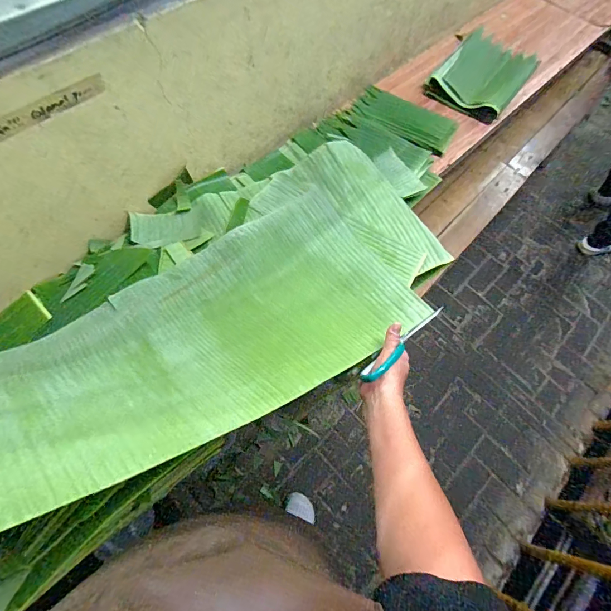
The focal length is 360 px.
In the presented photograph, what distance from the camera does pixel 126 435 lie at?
385 millimetres

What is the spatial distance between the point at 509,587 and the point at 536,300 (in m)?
1.089

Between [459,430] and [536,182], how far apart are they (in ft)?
4.226

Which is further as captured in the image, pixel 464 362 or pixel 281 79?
pixel 464 362

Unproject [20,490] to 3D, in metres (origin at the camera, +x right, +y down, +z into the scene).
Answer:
(-0.249, 0.161, 0.313)

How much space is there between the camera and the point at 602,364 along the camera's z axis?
4.685 ft

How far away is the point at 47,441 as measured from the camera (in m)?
0.366

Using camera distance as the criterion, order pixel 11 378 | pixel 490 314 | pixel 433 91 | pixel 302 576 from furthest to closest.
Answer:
pixel 490 314 → pixel 433 91 → pixel 11 378 → pixel 302 576

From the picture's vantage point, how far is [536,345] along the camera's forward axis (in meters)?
1.526

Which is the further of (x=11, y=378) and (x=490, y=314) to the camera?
(x=490, y=314)

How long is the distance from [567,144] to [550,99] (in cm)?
48.6

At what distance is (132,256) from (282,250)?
26.7 cm

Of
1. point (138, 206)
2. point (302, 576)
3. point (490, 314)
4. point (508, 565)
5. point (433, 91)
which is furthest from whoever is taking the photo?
point (490, 314)

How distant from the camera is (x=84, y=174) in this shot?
54.2 cm

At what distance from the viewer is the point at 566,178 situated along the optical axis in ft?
5.612

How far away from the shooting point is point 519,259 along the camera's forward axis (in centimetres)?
157.8

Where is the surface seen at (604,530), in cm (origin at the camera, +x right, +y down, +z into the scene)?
(97.8, 73.6, 117.2)

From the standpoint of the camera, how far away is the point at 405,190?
2.554 feet

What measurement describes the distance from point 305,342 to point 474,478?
1085 millimetres

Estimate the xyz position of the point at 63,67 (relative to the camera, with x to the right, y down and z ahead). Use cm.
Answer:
(-29.6, -29.1, 43.8)

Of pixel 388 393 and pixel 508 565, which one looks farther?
pixel 508 565

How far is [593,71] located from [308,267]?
1.582 metres

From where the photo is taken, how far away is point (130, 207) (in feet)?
2.117
